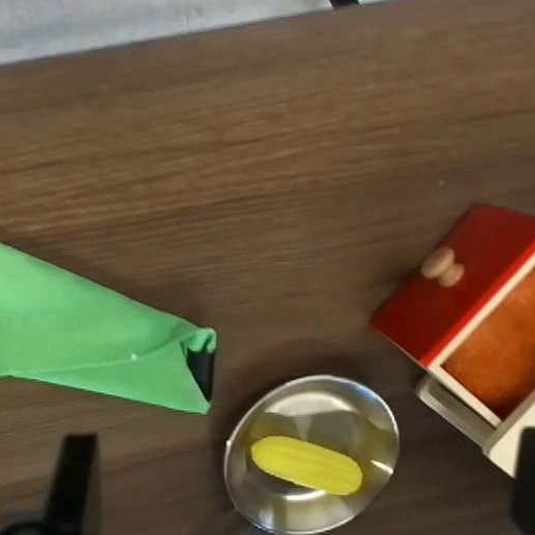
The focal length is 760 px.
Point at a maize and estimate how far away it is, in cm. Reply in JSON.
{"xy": [307, 465], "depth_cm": 60.2}
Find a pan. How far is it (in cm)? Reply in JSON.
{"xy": [371, 442], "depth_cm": 60.5}
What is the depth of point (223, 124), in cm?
51.3
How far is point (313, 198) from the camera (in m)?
0.540
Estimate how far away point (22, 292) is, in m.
0.522
